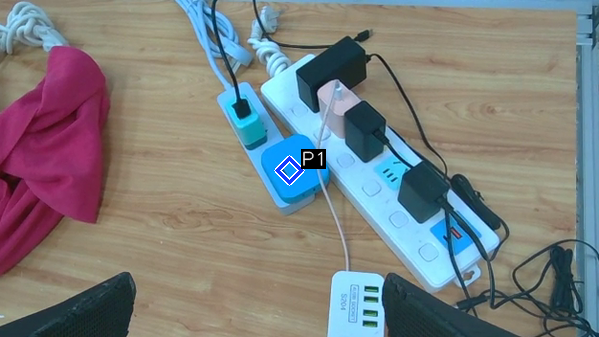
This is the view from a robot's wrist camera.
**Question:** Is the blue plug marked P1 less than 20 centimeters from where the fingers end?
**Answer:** no

